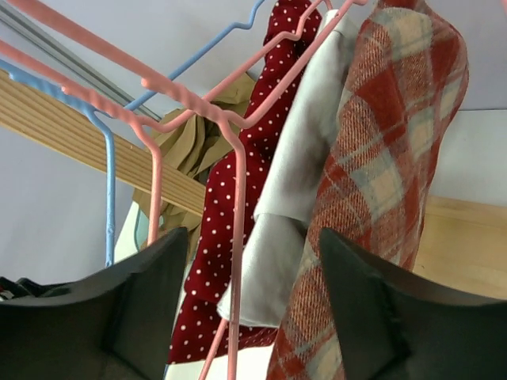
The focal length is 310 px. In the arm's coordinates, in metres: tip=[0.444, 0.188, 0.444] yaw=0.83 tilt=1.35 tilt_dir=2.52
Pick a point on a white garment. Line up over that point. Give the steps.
White garment: pixel (273, 249)
Where the gripper would land: (302, 262)
Offset right in the image: about -0.021 m
Offset up in the image: about 0.012 m
Image right, in the arm's axes = (cos(yaw), sin(yaw)) = (cos(0.83), sin(0.83)) = (0.675, 0.738)
Image up, in the arm's axes = (-sin(yaw), cos(yaw)) = (-0.738, 0.675)
Move = offset right * image right + offset up * image up = -0.021 * (0.675, 0.738) + 0.012 * (-0.738, 0.675) = (-0.023, -0.007) m
Target = tip + move = (0.444, 0.188) + (-0.023, -0.007) = (0.421, 0.181) m
Length of the move = sqrt((-0.023)^2 + (-0.007)^2) = 0.024 m
Lined up to begin with (within 0.02 m)? 0.024 >= 0.02, so no
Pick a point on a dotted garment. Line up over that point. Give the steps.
Dotted garment: pixel (207, 283)
Where the gripper would land: (302, 262)
Offset right in the image: about -0.075 m
Offset up in the image: about -0.007 m
Image right, in the arm's axes = (cos(yaw), sin(yaw)) = (cos(0.83), sin(0.83)) = (0.675, 0.738)
Image up, in the arm's axes = (-sin(yaw), cos(yaw)) = (-0.738, 0.675)
Move = offset right * image right + offset up * image up = -0.075 * (0.675, 0.738) + (-0.007) * (-0.738, 0.675) = (-0.045, -0.060) m
Target = tip + move = (0.444, 0.188) + (-0.045, -0.060) = (0.399, 0.128) m
Length of the move = sqrt((-0.045)^2 + (-0.060)^2) = 0.075 m
Lined up to begin with (within 0.02 m)? 0.075 >= 0.02, so no
